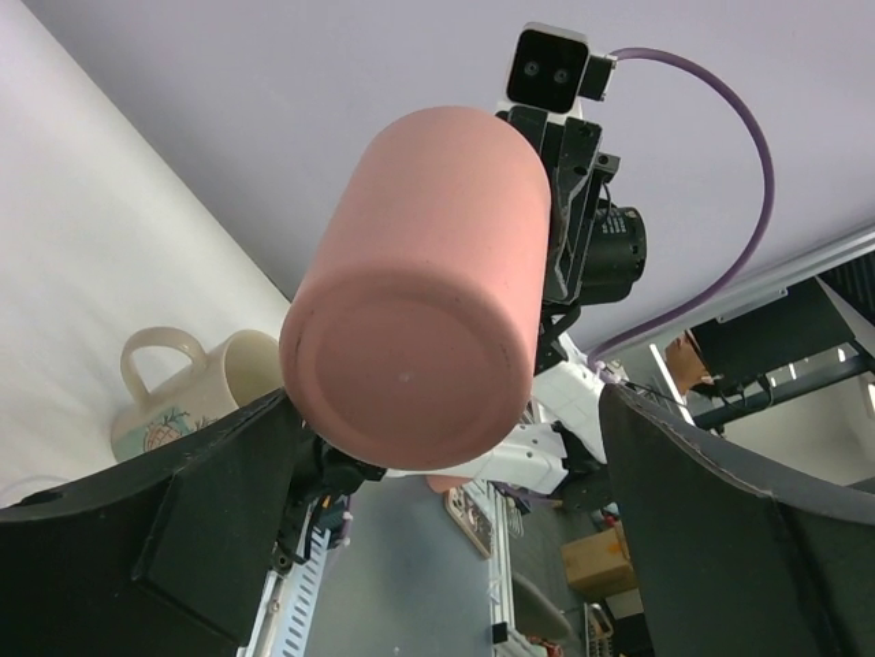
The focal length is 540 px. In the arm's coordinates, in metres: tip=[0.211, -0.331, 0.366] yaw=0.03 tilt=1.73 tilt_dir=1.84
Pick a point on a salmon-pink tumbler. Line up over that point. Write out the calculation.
Salmon-pink tumbler: at (408, 341)
Where the gripper would land: left of the picture
Offset right in the picture ≈ -0.031 m (as if seen from straight overhead; perspective puts the point's pixel right of the landing spot)
Offset up in the picture ≈ -0.017 m
Picture right, in the arm's axes = (cos(yaw), sin(yaw)) = (cos(0.03), sin(0.03)) = (1.000, 0.030)
Picture up, in the arm's axes = (-sin(yaw), cos(yaw)) = (-0.030, 1.000)
Move = offset right × picture right + offset up × picture up = -0.031 × (1.000, 0.030) + (-0.017) × (-0.030, 1.000) = (-0.030, -0.018) m
New position = tip + move = (0.211, -0.331) + (-0.030, -0.018) = (0.181, -0.349) m
Distance to move = √((-0.030)² + (-0.018)²) = 0.035 m
Lined up before moving (within 0.02 m)? 0.035 ≥ 0.02, so no
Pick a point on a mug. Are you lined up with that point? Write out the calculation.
Mug: at (223, 379)
Where the gripper would land: left of the picture
Offset right in the picture ≈ 0.025 m
Offset up in the picture ≈ 0.180 m
Picture right, in the arm's axes = (cos(yaw), sin(yaw)) = (cos(0.03), sin(0.03)) = (1.000, 0.030)
Picture up, in the arm's axes = (-sin(yaw), cos(yaw)) = (-0.030, 1.000)
Move = offset right × picture right + offset up × picture up = 0.025 × (1.000, 0.030) + 0.180 × (-0.030, 1.000) = (0.020, 0.181) m
New position = tip + move = (0.211, -0.331) + (0.020, 0.181) = (0.231, -0.150) m
Distance to move = √(0.020² + 0.181²) = 0.182 m
Lined up (within 0.02 m)? 0.182 ≥ 0.02, so no
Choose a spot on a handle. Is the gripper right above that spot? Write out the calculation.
Handle: at (159, 336)
Where the gripper would land: left of the picture
Offset right in the picture ≈ -0.023 m (as if seen from straight overhead; perspective puts the point's pixel right of the landing spot)
Offset up in the picture ≈ 0.197 m
Picture right, in the arm's axes = (cos(yaw), sin(yaw)) = (cos(0.03), sin(0.03)) = (1.000, 0.030)
Picture up, in the arm's axes = (-sin(yaw), cos(yaw)) = (-0.030, 1.000)
Move = offset right × picture right + offset up × picture up = -0.023 × (1.000, 0.030) + 0.197 × (-0.030, 1.000) = (-0.029, 0.196) m
New position = tip + move = (0.211, -0.331) + (-0.029, 0.196) = (0.182, -0.135) m
Distance to move = √((-0.029)² + 0.196²) = 0.198 m
Lined up (within 0.02 m)? 0.198 ≥ 0.02, so no
